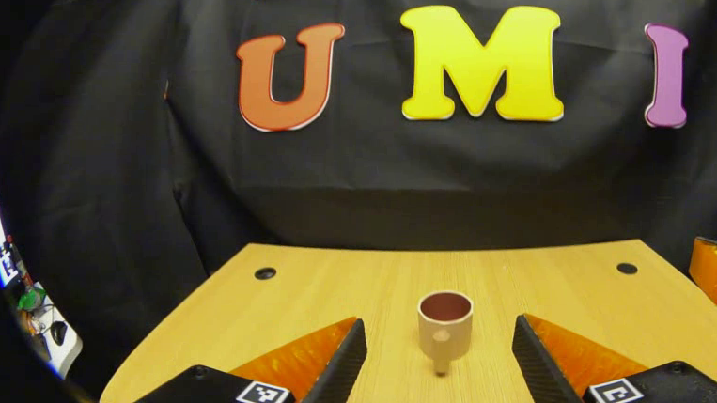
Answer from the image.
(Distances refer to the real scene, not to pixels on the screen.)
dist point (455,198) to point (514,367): 39.2 centimetres
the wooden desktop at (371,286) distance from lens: 53.8 centimetres
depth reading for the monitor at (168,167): can't see any monitor
